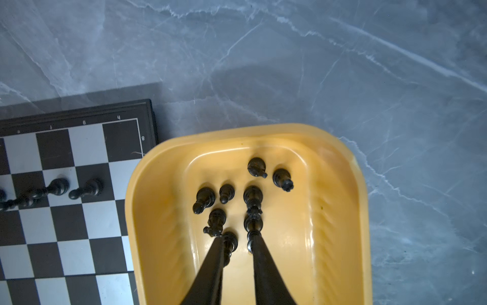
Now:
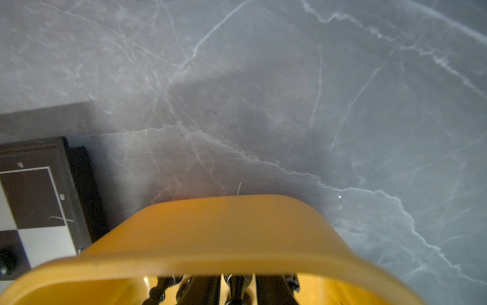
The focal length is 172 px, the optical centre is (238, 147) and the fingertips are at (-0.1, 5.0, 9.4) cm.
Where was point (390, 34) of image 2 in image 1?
[340, 43]
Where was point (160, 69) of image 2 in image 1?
[206, 62]
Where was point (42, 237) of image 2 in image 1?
[124, 166]
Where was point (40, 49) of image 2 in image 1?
[131, 50]
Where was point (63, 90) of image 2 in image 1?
[143, 75]
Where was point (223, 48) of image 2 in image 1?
[245, 50]
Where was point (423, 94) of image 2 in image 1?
[362, 76]
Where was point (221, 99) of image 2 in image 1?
[243, 80]
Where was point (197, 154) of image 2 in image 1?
[226, 116]
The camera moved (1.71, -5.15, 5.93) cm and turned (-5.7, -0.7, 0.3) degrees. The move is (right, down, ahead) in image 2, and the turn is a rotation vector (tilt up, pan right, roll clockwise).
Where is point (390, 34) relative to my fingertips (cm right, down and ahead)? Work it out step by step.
Match in image 1: (340, 43)
Lens distortion: small
With the camera's turn undone = (340, 43) rotated by (5.7, 0.7, -0.3) degrees = (350, 17)
Shift in x = 350 − 390 = -40 px
Pixels from centre = 350 − 238 = 112 px
Depth = (focal length × move right − pixels from centre × move ahead) ÷ shift = (172 × 1.71 − 112 × 5.93) ÷ (-40) = (294.12 − 664.16) ÷ (-40) = -370.04 ÷ (-40) = 9.3 cm
Right of the camera ≈ 8.3 cm
Down from the camera ≈ -5.7 cm
Offset = (right, down, depth) − fingertips = (8.3, -5.7, 9.3) − (-0.1, 5.0, 9.4) = (8.4, -10.7, -0.1) cm
If I closed now, would that point be between the fingertips? no
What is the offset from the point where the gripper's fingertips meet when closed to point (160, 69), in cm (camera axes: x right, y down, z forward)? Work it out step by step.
Match in image 1: (206, 62)
Lens distortion: small
With the camera's turn undone = (206, 62) rotated by (5.7, 0.7, -0.3) degrees = (206, 40)
Shift in x = 206 − 160 = 46 px
Pixels from centre = 206 − 238 = -32 px
Depth = (focal length × move right − pixels from centre × move ahead) ÷ shift = (172 × 1.71 − (-32) × 5.93) ÷ 46 = (294.12 − (-189.76)) ÷ 46 = 483.88 ÷ 46 = 10.5 cm
Right of the camera ≈ -4.7 cm
Down from the camera ≈ -4.5 cm
Offset = (right, down, depth) − fingertips = (-4.7, -4.5, 10.5) − (-0.1, 5.0, 9.4) = (-4.6, -9.5, 1.1) cm
If I closed now, would that point be between the fingertips? no
